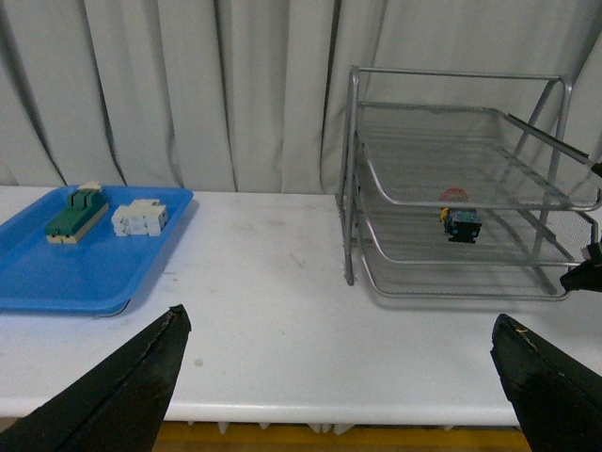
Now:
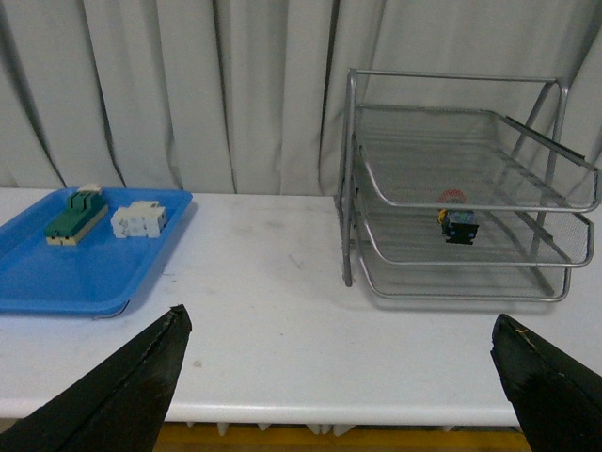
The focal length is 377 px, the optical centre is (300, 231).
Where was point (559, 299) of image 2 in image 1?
[561, 299]
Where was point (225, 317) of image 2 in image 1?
[226, 316]
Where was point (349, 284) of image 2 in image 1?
[351, 283]
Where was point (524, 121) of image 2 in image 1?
[527, 119]
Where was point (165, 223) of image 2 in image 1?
[165, 221]
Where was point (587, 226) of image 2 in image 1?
[591, 225]
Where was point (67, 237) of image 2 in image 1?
[67, 236]
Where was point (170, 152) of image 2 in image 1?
[171, 150]
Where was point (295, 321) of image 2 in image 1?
[297, 320]
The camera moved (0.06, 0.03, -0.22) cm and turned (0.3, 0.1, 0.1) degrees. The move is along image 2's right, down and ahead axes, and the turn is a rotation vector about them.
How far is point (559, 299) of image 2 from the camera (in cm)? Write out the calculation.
In image 1: (561, 299)
Lens distortion: small
Without the rotation = (561, 299) rotated by (-0.3, -0.1, -0.1) degrees = (560, 301)
Parallax in y = 301 - 299 = 2 px, too small to triangulate
Depth by eye: about 46.0 cm
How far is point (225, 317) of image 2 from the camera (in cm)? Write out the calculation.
In image 1: (226, 316)
Lens distortion: small
Without the rotation = (226, 316) rotated by (-0.3, -0.1, -0.1) degrees = (225, 318)
Parallax in y = 318 - 317 = 1 px, too small to triangulate
Depth by eye: about 45.8 cm
